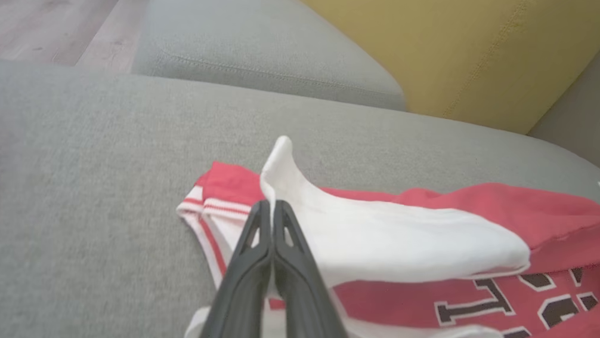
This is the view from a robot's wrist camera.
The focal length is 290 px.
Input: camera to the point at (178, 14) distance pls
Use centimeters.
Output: about 56.4cm
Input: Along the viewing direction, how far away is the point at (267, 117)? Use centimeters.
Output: about 28.9cm
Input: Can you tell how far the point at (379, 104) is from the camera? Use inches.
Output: about 25.0in
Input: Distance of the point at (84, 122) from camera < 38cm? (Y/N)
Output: Y
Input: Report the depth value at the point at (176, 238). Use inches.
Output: about 5.9in
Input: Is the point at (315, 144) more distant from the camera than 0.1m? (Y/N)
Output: Y
